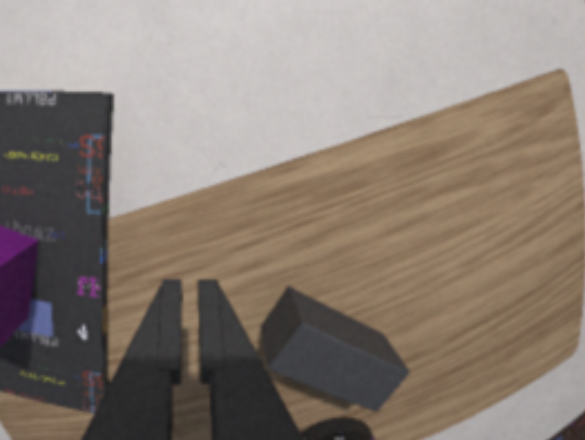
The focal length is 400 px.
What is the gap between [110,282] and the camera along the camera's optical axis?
208 millimetres

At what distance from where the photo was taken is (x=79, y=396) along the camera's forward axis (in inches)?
8.29

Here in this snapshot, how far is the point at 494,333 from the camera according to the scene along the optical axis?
0.266 metres

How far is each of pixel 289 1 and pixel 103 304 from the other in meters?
0.193

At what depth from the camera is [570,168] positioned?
0.248m

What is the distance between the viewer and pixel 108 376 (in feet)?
0.727

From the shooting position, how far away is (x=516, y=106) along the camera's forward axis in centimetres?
22.8

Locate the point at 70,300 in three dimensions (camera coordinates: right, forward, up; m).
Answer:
(-0.119, 0.195, -0.047)

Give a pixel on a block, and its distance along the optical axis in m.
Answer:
(331, 351), 0.189 m

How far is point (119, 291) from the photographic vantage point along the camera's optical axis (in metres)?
0.211

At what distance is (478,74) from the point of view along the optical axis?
21.9 cm

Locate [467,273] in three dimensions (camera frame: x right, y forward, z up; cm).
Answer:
(11.5, 24.8, -3.6)

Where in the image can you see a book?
[39, 195]

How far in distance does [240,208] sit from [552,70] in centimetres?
23.0

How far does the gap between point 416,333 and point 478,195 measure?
94 millimetres
